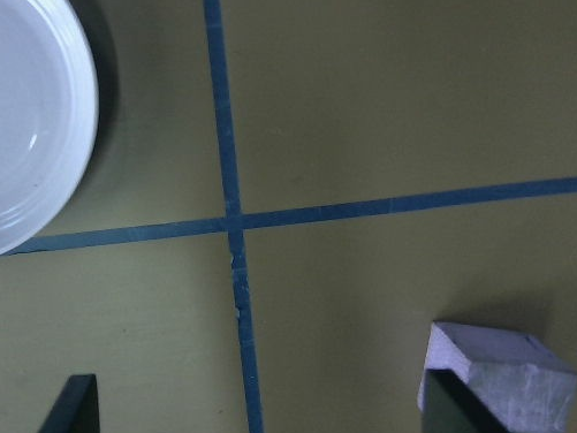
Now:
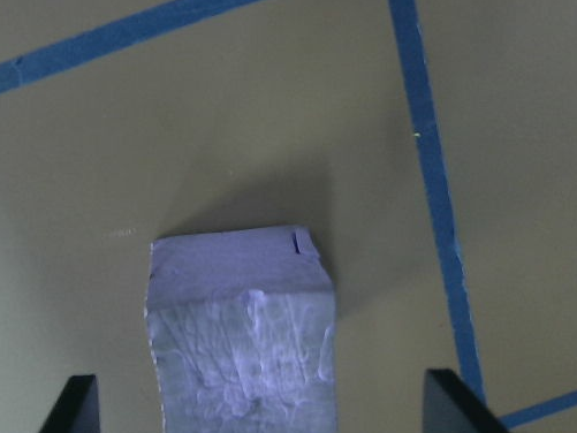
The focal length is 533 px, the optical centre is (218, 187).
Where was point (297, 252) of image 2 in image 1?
[536, 348]
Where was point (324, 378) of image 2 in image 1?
[557, 428]
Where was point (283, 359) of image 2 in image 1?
[537, 410]
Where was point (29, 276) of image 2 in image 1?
[350, 325]
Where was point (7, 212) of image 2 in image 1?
[353, 283]
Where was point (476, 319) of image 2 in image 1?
out of view
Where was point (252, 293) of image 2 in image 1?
[529, 365]
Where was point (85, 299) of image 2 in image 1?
[378, 349]
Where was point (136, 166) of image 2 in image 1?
[438, 273]
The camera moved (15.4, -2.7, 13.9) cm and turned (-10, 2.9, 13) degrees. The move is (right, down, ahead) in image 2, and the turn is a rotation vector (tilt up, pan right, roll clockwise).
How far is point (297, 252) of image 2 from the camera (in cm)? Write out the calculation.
Match in image 1: (536, 348)
Lens distortion: small
Without the rotation = (536, 348) rotated by (10, -2.9, -13) degrees = (510, 181)
Parallax in x = 510 - 297 = 213 px
Pixels from centre = 510 - 218 = 292 px
Depth = (focal length * move right - pixels from centre * move ahead) / parallax = (533 * 15.4 - 292 * 13.9) / 213 = (8208.2 - 4058.8) / 213 = 4149.4 / 213 = 19.5 cm
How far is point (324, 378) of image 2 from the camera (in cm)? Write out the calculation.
Match in image 1: (557, 428)
Lens distortion: small
Without the rotation = (557, 428) rotated by (10, -2.9, -13) degrees = (537, 247)
Parallax in x = 537 - 324 = 213 px
Pixels from centre = 537 - 218 = 319 px
Depth = (focal length * move right - pixels from centre * move ahead) / parallax = (533 * 15.4 - 319 * 13.9) / 213 = (8208.2 - 4434.1) / 213 = 3774.1 / 213 = 17.7 cm
